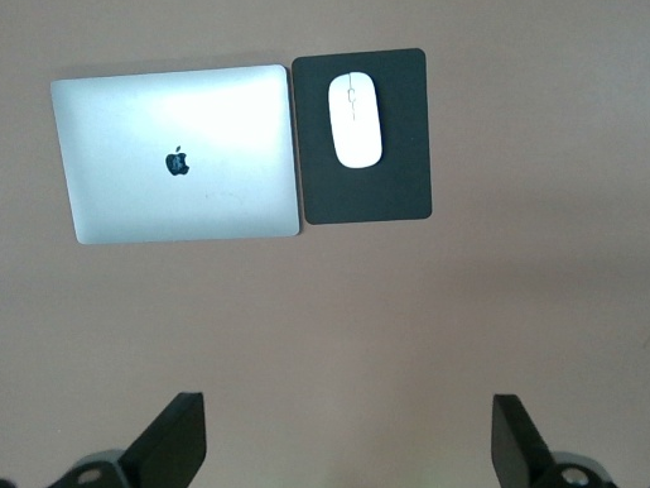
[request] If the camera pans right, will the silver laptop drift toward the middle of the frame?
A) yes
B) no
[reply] B)
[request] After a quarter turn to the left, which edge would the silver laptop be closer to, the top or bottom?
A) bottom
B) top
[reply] A)
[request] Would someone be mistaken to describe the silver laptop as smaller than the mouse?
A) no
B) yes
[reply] B)
